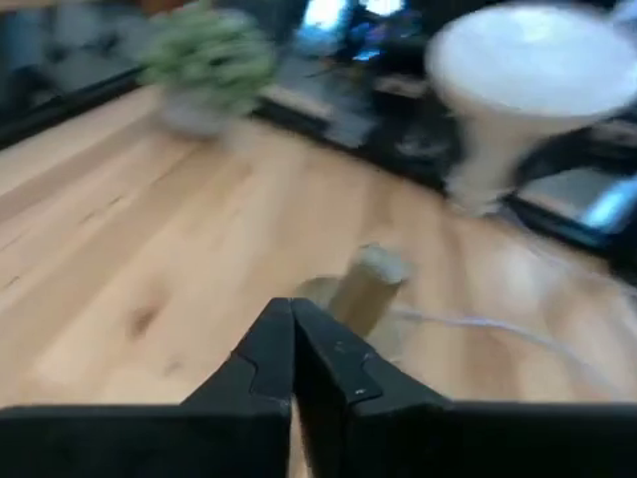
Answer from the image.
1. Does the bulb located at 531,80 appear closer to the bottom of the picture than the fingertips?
No.
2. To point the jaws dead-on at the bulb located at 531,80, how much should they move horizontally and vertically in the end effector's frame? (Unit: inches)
It's 5.2 inches right and 2.3 inches up.
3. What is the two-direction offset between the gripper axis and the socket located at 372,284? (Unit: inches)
You'd move 2.9 inches right and 3.1 inches down.
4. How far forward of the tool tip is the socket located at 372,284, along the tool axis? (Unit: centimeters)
18.3 centimeters.
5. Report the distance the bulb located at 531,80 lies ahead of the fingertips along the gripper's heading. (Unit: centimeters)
Something like 14.0 centimeters.
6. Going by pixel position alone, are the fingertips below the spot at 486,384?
No.
